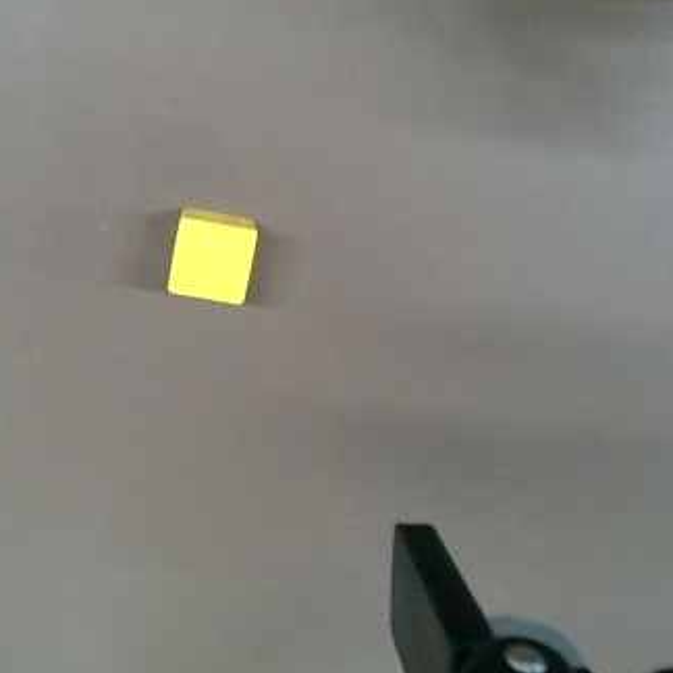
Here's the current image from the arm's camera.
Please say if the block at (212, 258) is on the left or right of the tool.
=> Right
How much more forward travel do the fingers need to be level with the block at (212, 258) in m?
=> 0.342 m
